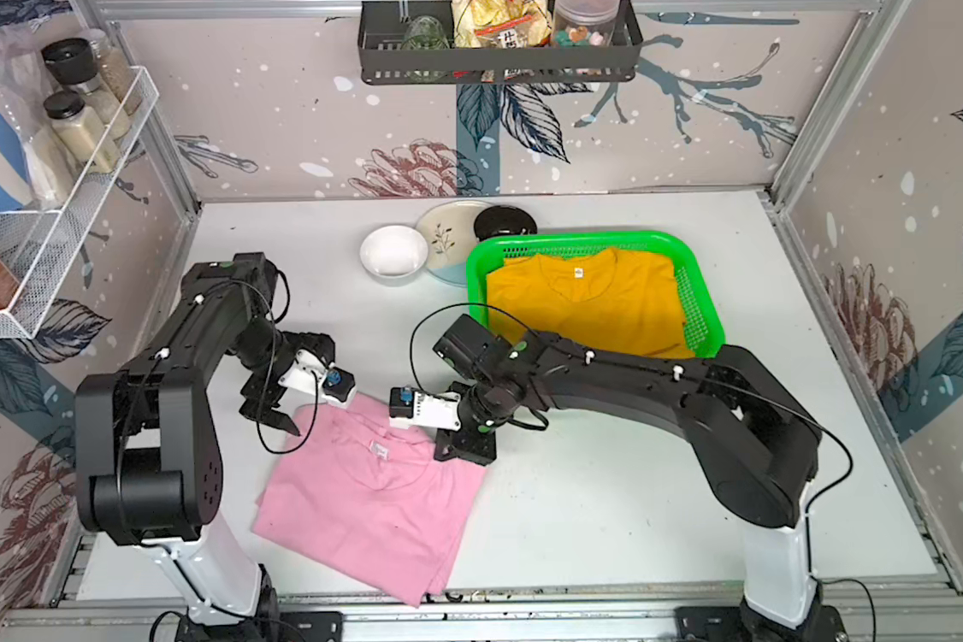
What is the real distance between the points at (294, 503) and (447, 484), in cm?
20.8
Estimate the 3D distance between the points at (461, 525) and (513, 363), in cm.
28.8
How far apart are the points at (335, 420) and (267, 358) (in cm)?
20.6
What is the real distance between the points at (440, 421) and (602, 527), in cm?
27.2
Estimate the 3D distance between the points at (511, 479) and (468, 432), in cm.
14.9
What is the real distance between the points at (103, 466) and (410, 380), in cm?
37.6
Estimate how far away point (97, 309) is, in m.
0.989
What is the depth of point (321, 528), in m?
0.822
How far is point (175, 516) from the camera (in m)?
0.478
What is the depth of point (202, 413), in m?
0.498
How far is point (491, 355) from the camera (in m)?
0.730
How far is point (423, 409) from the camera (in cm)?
78.7
